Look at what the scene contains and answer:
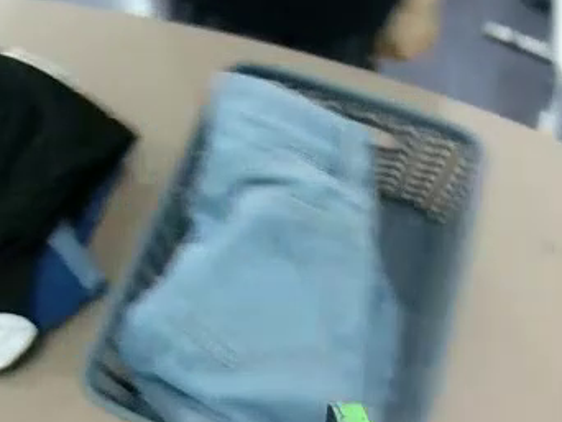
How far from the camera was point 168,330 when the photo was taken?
1.255ft

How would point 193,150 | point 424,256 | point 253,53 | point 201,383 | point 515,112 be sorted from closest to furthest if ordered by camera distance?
point 201,383 → point 193,150 → point 424,256 → point 253,53 → point 515,112

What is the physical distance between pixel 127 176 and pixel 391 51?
1.700 feet

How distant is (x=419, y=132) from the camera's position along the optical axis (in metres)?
0.487

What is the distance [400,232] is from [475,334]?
0.388ft

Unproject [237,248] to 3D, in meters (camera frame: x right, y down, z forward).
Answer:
(-0.029, 0.025, 0.400)

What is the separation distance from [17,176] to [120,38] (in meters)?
0.272

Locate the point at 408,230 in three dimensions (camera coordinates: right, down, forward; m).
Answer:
(0.122, 0.017, 0.561)

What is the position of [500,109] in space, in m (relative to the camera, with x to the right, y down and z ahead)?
(0.712, -0.335, 1.826)

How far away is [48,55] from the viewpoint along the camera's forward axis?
65.7 cm

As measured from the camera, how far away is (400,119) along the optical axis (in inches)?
19.10

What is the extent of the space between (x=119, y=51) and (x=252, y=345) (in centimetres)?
42.0

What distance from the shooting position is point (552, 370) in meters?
0.506

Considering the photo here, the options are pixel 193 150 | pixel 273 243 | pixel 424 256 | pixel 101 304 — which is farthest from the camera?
pixel 424 256

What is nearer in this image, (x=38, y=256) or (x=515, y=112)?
(x=38, y=256)

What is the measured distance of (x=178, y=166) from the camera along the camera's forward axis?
1.433ft

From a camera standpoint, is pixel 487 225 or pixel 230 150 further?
pixel 487 225

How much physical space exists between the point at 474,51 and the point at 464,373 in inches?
66.24

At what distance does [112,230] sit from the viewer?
546 mm

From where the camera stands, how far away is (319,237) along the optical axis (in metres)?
0.430

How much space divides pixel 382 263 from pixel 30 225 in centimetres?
31.3

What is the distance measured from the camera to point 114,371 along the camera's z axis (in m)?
0.406

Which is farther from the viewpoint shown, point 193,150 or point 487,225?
point 487,225
